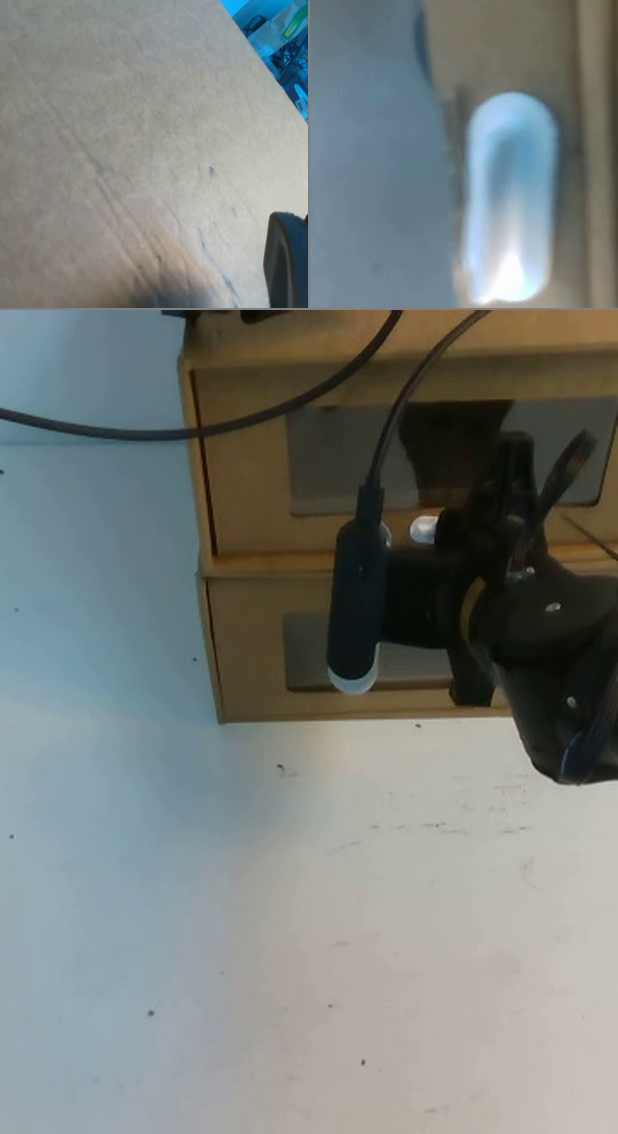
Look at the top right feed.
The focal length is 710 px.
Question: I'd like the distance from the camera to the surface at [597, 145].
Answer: approximately 11.6 cm

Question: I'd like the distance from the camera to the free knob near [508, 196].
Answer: approximately 12.1 cm

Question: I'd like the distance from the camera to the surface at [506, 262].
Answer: approximately 12.4 cm

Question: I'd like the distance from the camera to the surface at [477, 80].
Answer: approximately 11.9 cm

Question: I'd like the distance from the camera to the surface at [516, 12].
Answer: approximately 11.4 cm

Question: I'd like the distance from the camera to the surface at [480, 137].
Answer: approximately 11.9 cm

